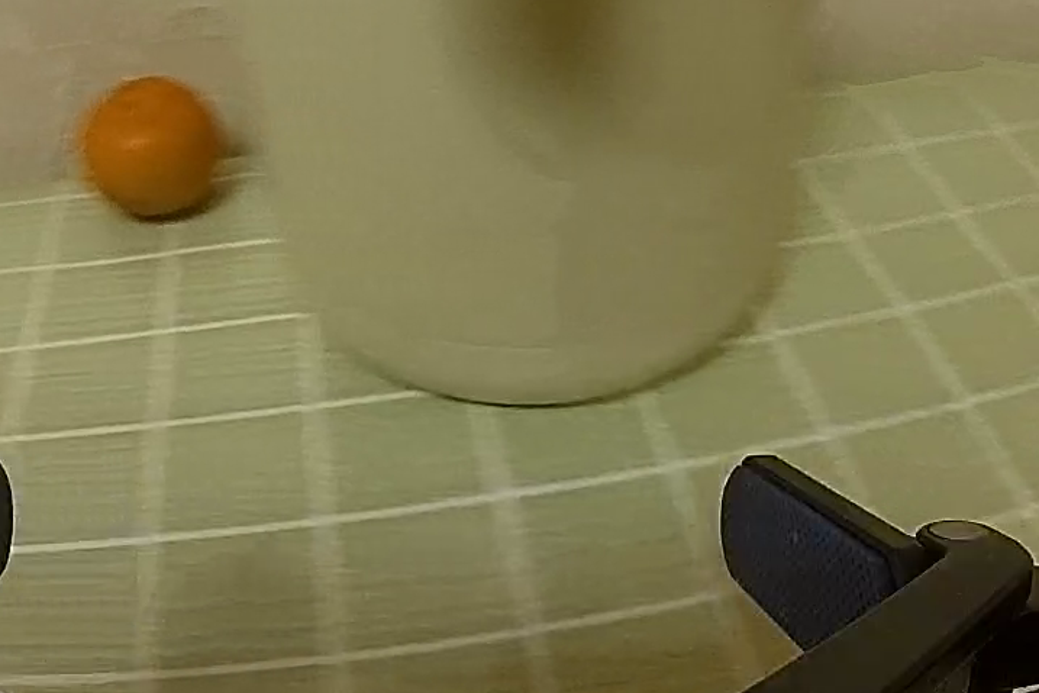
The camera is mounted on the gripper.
Q: Moving the orange at column 149, row 139 away from the photo's centre by pushing: which side is the pusher on, right or left?
A: right
Q: To set a sponge in the opposite half of the image from the orange at column 149, row 139, should the robot put it in the right or left half?
A: right
